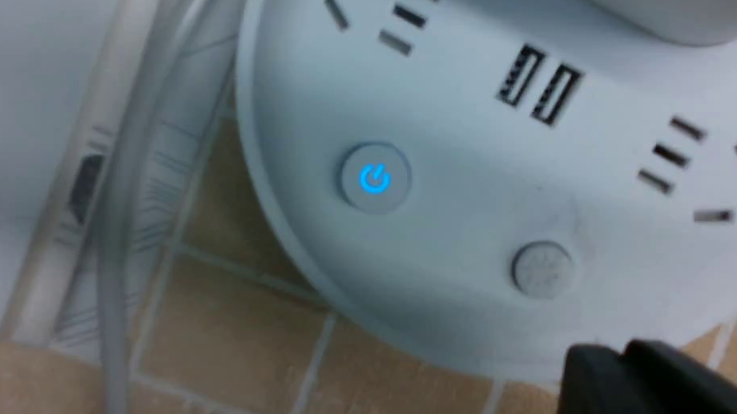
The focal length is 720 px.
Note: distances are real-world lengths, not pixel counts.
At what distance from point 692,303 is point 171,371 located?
13.3 cm

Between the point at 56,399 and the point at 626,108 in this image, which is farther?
the point at 56,399

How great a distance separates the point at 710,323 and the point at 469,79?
76 millimetres

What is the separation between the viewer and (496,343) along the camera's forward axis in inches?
6.50

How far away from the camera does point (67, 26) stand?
15.7 centimetres

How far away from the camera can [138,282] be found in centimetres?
19.6

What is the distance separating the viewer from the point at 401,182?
0.16m

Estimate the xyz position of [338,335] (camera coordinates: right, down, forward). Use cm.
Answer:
(-0.8, 3.5, 19.6)

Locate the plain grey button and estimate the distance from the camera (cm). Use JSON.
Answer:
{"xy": [542, 269], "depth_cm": 15.9}

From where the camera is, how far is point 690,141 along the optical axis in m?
0.16

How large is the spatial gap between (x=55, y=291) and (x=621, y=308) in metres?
0.13

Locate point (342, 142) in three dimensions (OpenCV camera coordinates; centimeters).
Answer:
(-0.6, -1.4, 16.0)

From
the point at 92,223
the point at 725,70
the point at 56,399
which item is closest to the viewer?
the point at 725,70

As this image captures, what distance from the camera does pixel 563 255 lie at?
6.25 inches

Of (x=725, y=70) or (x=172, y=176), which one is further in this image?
(x=172, y=176)

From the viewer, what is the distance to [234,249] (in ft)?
0.64

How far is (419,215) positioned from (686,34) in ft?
0.21

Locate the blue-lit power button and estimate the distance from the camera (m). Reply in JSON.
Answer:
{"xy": [374, 178], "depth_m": 0.158}

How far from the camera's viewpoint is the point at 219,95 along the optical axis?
18.8cm
